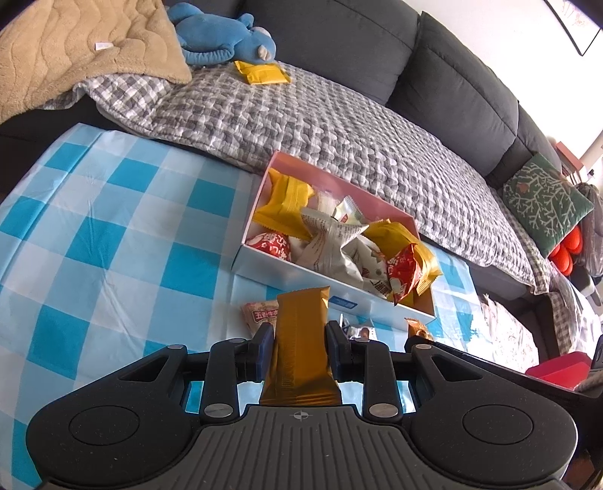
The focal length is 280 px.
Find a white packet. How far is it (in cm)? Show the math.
Pixel: (323, 256)
Edge pixels: (324, 275), (339, 222)
Apparent span = √((339 − 324)² + (275 − 222)²) = 55 px
True span ≈ 5.8 cm
Depth = focal length × true span ÷ apparent span = 280 × 5.8 ÷ 55 = 29.5 cm
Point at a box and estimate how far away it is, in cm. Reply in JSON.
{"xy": [254, 264], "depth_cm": 27.2}
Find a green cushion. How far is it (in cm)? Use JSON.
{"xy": [539, 196], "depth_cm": 83.3}
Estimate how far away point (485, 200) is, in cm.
76.4
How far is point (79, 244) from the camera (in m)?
0.221
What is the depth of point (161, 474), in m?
0.037
